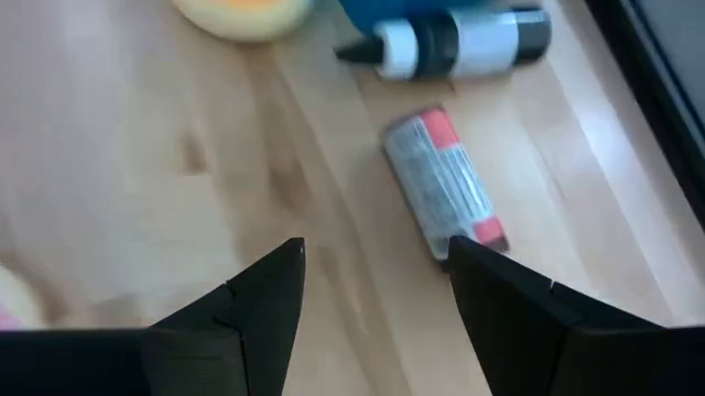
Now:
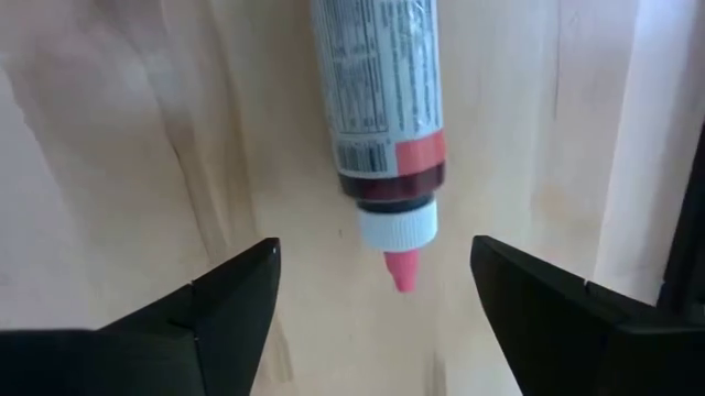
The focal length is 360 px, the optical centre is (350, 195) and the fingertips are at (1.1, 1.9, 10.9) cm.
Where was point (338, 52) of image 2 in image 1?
[423, 183]
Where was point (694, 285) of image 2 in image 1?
out of view
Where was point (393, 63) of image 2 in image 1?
[455, 181]
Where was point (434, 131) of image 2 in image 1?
[491, 214]
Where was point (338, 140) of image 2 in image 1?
[433, 235]
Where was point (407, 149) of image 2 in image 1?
[479, 226]
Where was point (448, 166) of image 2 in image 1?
[510, 241]
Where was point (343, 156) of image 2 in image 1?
[438, 245]
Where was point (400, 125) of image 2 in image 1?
[470, 214]
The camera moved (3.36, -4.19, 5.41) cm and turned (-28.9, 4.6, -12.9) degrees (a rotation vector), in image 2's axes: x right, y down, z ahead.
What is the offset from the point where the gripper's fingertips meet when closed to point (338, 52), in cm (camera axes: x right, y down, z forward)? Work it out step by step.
In image 1: (423, 183)
Lens distortion: small
With the camera's turn undone = (423, 183) rotated by (28.9, -4.6, 12.9) degrees = (425, 1)
Disparity in x = 425 - 338 = 87 px
Pixels from centre = 425 - 350 = 75 px
Depth = (focal length · move right - pixels from centre · move ahead) / disparity = (360 · 3.36 - 75 · 5.41) / 87 = (1209.6 - 405.75) / 87 = 803.85 / 87 = 9.2 cm
Right of the camera = (x - centre x) · depth / focal length = (338 - 350) · 9.2 / 360 = -0.3 cm
Down from the camera = (y - centre y) · depth / focal length = (52 - 195) · 9.2 / 360 = -3.7 cm
Offset = (right, down, depth) - fingertips = (-0.3, -3.7, 9.2) - (1.1, 1.9, 10.9) = (-1.4, -5.6, -1.7) cm
Would closing now pinch that exact spot? no
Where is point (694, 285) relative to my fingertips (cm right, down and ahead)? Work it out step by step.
In image 1: out of view, so can't triangulate
Estimated depth ≈ 19.4 cm
Right of the camera ≈ 18.8 cm
Down from the camera ≈ 5.0 cm
Offset = (right, down, depth) - fingertips = (18.8, 5.0, 19.4) - (1.1, 1.9, 10.9) = (17.7, 3.1, 8.5) cm
Would closing now pinch that exact spot? no
